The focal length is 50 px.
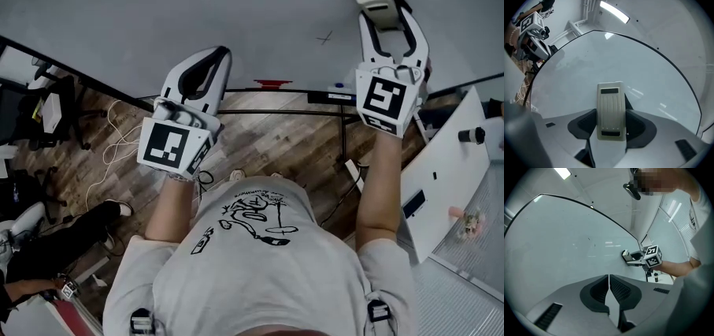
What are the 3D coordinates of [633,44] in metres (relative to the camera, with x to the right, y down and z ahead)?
(0.128, -0.206, 0.218)

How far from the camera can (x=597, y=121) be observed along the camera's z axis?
8.1 centimetres

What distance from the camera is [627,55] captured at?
0.179 metres

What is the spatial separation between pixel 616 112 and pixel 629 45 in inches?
11.46

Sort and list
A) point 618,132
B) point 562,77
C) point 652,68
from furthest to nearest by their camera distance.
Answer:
point 562,77, point 652,68, point 618,132

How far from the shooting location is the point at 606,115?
82mm

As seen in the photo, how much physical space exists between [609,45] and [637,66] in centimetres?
17.5

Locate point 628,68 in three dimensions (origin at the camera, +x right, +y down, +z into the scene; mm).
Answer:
(61, -48, 157)

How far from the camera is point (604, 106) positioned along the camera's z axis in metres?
0.088

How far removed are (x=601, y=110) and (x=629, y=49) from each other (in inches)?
9.80

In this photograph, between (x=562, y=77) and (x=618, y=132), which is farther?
(x=562, y=77)

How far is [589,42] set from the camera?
272 millimetres

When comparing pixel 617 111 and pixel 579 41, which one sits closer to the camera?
pixel 617 111

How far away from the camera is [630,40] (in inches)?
9.51

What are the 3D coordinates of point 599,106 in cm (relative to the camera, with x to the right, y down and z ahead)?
(-1.8, 4.1, 9.1)

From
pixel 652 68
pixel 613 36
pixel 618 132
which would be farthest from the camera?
pixel 613 36

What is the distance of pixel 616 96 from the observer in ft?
0.290

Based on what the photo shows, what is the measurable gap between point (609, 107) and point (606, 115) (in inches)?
0.57

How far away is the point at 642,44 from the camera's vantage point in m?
0.216

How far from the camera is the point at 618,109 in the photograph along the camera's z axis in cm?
8.1

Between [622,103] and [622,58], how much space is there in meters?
0.160

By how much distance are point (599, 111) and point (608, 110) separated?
1.9 centimetres

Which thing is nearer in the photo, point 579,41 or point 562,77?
point 562,77
